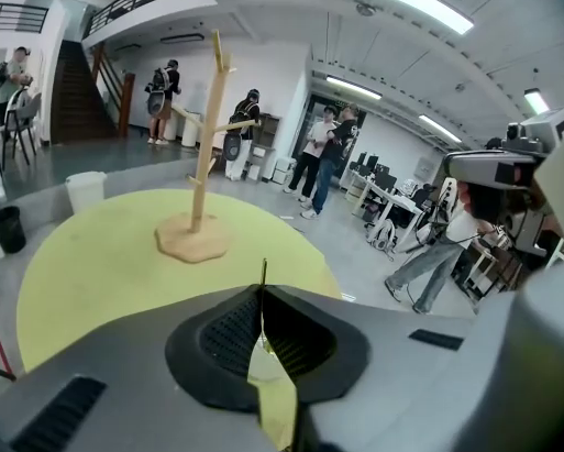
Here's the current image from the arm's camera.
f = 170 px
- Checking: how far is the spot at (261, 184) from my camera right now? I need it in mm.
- approx. 3081 mm
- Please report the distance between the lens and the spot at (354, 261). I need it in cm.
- approx. 187.0 cm
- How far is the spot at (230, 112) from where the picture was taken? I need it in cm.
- approx. 271.8 cm
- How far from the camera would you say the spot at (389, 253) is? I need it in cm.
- approx. 235.2 cm
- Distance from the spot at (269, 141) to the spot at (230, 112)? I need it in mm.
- approx. 1029 mm
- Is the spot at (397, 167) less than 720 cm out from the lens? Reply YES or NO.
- YES
